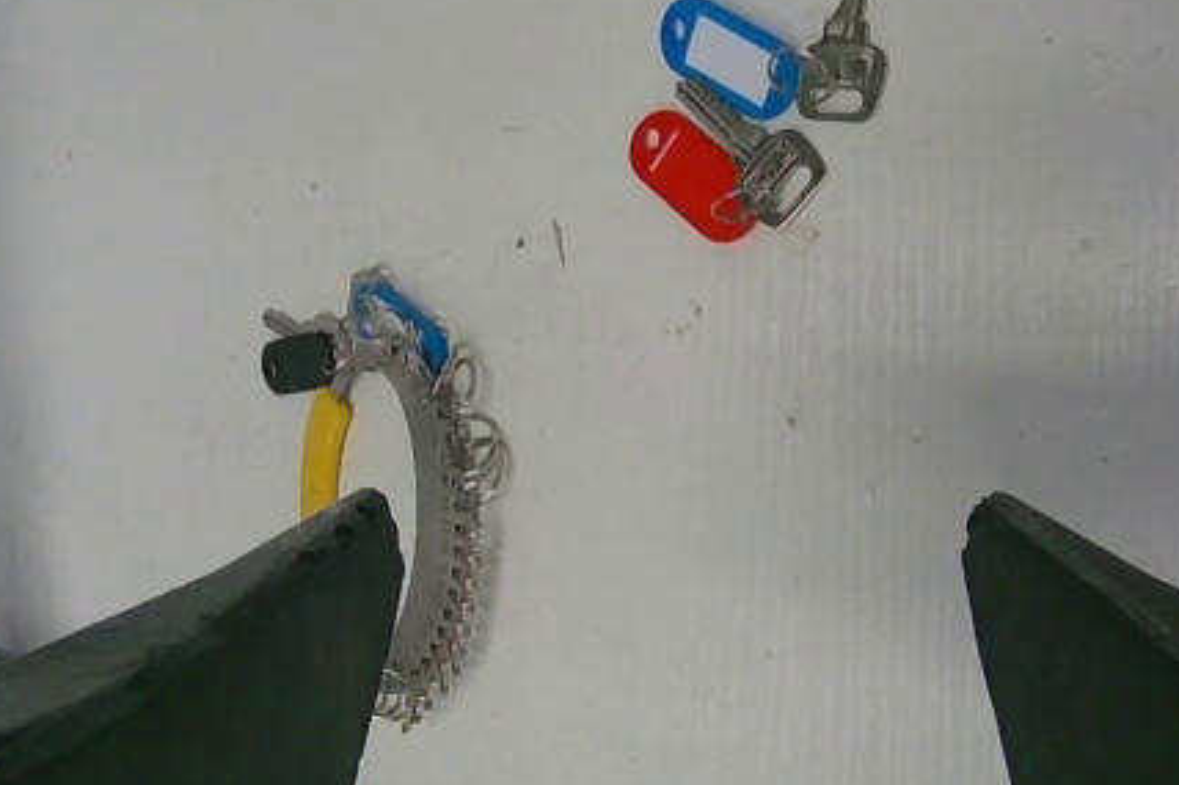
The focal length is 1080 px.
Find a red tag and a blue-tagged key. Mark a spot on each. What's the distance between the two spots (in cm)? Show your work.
Red tag: pixel (684, 169), depth ≈ 30.4 cm
Blue-tagged key: pixel (709, 45), depth ≈ 29.6 cm
Difference in the image plane ≈ 3.4 cm
Depth difference = 30.4 - 29.6 = 0.8 cm
Total distance = √(difference in the image plane² + depth difference²) = √(3.4² + 0.8²) = 3.5 cm
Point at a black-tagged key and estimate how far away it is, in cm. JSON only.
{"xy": [298, 364], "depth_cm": 41.4}
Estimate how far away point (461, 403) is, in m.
0.368
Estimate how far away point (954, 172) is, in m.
0.261
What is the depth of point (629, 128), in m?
0.317
